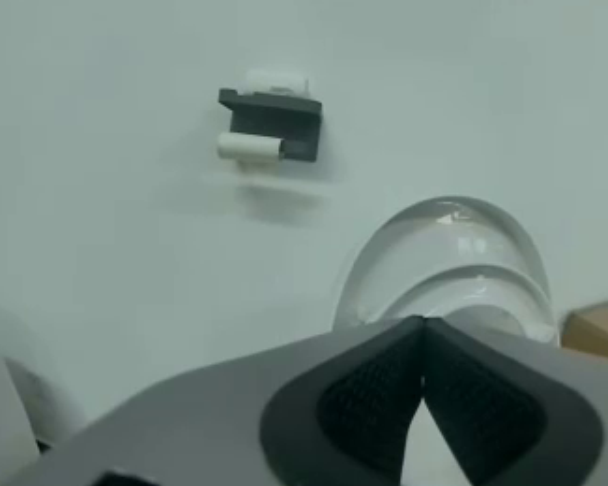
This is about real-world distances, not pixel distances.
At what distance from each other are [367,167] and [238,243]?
0.288 meters

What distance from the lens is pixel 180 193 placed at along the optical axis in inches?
22.17

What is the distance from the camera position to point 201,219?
57.1 cm

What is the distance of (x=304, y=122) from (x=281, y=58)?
0.142 meters

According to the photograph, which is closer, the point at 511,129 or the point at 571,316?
the point at 511,129

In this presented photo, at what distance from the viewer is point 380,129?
50.3 cm

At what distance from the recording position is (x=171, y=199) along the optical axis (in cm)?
56.7

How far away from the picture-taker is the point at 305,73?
49.1cm

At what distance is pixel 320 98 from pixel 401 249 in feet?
1.084

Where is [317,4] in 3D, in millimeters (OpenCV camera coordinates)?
(-12, -464, 455)

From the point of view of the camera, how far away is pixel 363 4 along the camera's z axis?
1.460 feet

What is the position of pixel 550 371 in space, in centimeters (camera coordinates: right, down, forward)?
(5.9, 3.8, 5.3)

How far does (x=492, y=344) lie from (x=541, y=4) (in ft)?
2.876

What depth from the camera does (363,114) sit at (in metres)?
0.500

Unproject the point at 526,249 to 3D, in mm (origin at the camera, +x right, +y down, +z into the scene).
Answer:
(329, 25, 343)

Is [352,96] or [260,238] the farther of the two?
[260,238]

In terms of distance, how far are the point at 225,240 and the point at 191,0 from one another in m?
0.482

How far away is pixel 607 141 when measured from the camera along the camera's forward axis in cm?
44.6

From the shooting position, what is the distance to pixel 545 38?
0.404 meters

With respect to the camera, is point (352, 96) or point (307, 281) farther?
point (307, 281)

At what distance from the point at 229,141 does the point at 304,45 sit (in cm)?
24.2
